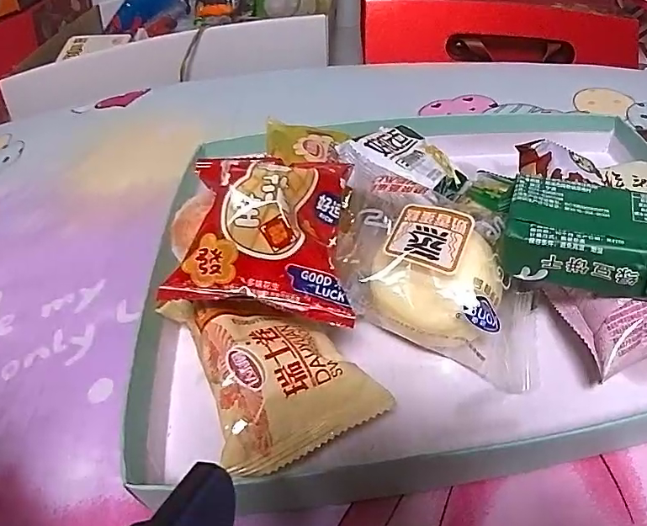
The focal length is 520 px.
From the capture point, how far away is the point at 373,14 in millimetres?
517

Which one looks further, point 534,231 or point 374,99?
point 374,99

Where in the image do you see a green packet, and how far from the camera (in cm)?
(591, 236), 17.6 cm

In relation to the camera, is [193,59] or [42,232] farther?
[193,59]

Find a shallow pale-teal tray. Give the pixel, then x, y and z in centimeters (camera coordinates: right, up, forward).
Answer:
[436, 472], at (3.7, -7.2, 16.6)

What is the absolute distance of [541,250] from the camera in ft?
0.600

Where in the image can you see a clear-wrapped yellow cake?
(436, 287)

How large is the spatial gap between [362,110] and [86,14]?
61.2cm

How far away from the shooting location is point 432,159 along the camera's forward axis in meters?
0.270

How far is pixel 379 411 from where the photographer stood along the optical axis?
18.2 cm

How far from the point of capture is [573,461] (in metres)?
0.170

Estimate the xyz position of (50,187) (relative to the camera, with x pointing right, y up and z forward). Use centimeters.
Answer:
(-22.1, 6.4, 37.2)

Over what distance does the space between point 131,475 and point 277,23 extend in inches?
17.91

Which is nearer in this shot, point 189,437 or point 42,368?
point 189,437

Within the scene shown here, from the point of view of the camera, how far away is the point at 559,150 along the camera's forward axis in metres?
0.242

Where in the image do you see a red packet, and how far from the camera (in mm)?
[259,245], 192 mm

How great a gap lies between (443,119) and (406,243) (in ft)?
0.515

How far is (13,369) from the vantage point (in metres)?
0.242

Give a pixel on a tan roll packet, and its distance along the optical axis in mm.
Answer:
(284, 388), 177 mm

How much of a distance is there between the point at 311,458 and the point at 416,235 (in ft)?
0.312

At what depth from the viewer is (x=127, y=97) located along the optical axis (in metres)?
0.479

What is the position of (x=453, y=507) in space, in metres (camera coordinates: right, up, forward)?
(0.044, -0.088, 0.167)
